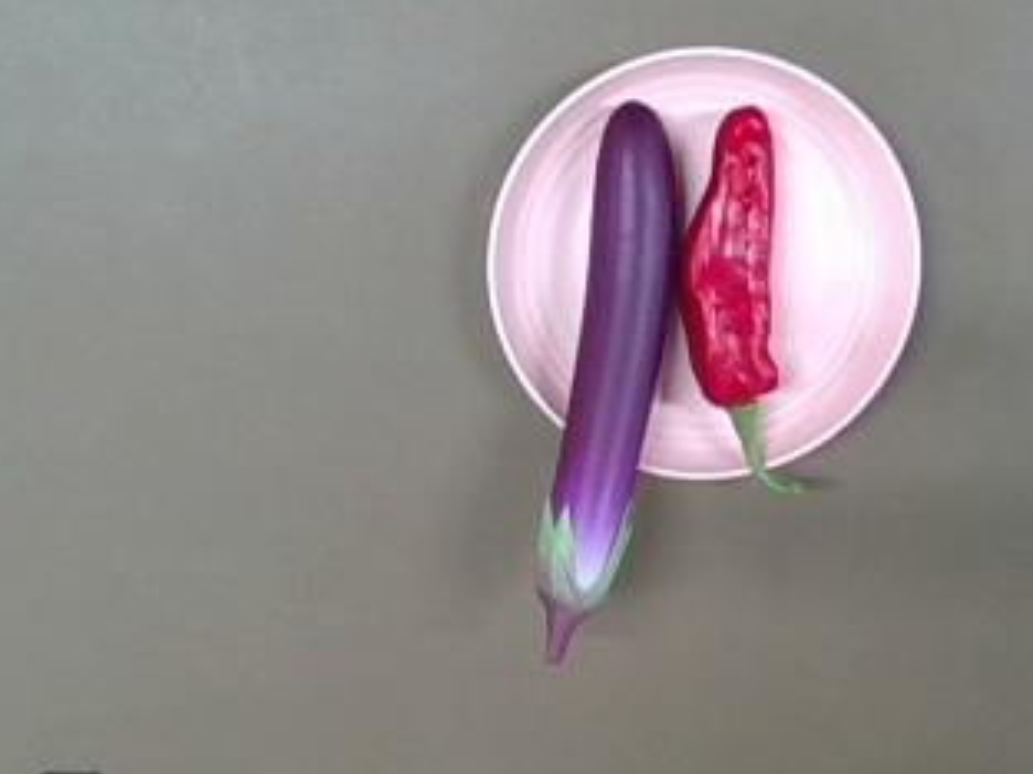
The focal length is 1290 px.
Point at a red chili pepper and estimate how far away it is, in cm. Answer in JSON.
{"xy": [736, 213], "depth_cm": 56.3}
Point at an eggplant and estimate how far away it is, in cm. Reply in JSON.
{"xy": [590, 511], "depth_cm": 55.7}
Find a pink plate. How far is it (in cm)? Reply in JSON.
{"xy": [845, 276], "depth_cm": 60.3}
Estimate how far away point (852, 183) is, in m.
0.593
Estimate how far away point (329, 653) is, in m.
0.650
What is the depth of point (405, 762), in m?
0.658
